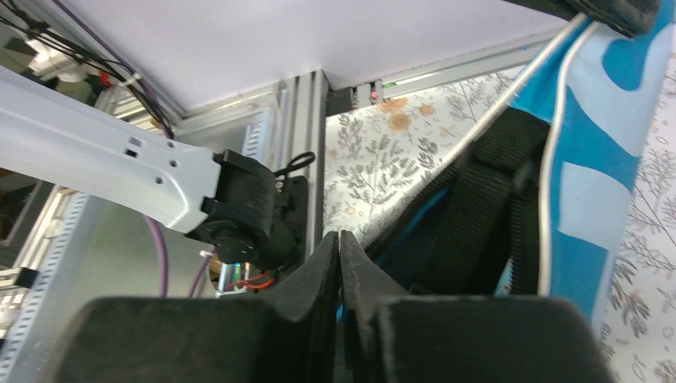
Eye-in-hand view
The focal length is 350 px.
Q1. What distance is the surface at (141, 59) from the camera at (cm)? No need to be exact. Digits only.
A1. 55

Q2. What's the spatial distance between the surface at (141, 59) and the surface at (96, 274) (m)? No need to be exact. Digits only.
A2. 0.34

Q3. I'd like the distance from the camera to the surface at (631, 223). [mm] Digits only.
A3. 305

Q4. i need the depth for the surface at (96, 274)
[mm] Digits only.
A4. 520

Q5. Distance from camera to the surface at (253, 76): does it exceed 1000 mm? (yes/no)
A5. No.

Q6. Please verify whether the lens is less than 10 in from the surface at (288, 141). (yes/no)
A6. No.

